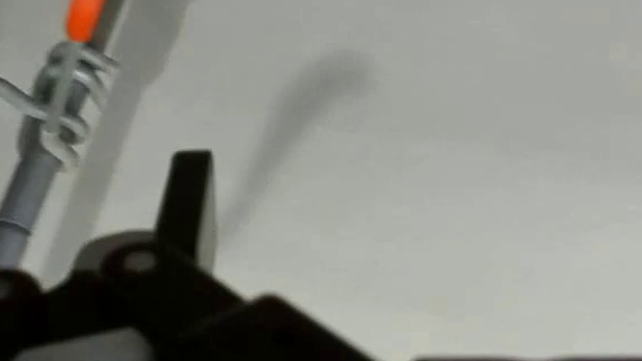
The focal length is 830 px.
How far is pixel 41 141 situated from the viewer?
1.891 feet

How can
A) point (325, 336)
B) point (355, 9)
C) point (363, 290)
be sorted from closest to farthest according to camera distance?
point (325, 336) → point (363, 290) → point (355, 9)

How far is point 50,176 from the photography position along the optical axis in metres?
0.598

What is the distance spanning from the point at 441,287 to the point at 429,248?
0.119 ft

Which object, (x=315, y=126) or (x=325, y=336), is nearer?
(x=325, y=336)

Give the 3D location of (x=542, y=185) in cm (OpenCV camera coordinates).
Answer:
(20.6, 0.4, 78.5)

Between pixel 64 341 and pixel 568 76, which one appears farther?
pixel 568 76

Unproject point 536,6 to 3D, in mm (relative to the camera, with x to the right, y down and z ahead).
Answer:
(232, -189, 888)

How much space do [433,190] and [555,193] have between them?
11.4 centimetres

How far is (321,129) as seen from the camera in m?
0.796

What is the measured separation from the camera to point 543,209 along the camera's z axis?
0.773 meters

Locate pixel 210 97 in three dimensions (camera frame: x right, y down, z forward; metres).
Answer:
(-0.109, -0.082, 0.808)

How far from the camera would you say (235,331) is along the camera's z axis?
0.318 feet

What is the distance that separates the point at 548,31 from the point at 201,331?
2.738 ft

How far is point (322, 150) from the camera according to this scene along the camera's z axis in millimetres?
786

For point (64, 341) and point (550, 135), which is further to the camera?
point (550, 135)

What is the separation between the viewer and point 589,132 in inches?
32.11

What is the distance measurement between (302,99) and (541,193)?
0.242m

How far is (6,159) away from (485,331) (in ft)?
1.499

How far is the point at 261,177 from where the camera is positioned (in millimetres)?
769

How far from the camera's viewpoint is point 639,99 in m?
0.840

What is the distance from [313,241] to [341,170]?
77 mm

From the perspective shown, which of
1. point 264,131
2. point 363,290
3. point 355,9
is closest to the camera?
point 363,290
